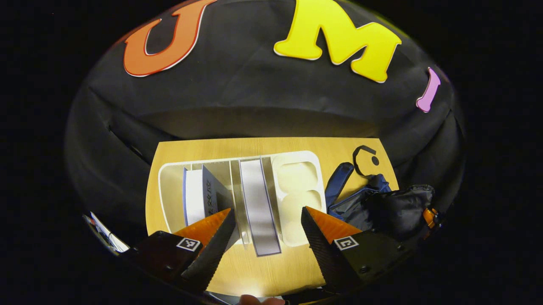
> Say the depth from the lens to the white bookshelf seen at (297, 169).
10.1 inches
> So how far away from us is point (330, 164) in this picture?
18.6 inches
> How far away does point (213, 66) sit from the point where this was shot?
8.4 inches
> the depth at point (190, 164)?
8.8 inches
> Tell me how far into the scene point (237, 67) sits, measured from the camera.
9.0 inches
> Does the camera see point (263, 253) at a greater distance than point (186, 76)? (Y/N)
N
